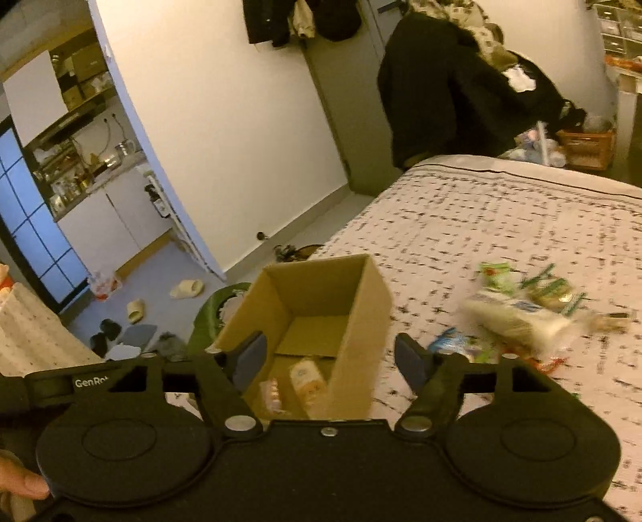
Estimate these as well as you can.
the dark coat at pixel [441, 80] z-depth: 21.4 inches.
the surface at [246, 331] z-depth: 14.2 inches.
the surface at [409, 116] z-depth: 26.6 inches.
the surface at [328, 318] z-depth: 16.4 inches.
